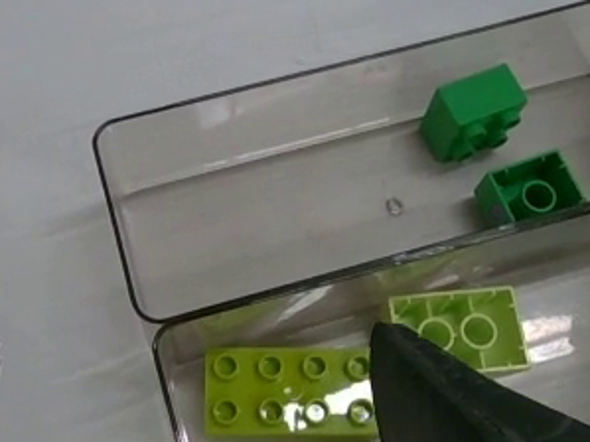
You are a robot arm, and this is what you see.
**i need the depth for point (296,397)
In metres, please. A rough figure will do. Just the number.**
0.27

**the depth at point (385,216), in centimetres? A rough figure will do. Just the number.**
33

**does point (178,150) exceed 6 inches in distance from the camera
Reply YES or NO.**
YES

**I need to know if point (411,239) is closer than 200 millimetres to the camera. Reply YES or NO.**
NO

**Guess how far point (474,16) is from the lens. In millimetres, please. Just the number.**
371

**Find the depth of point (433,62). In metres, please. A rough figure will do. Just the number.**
0.30

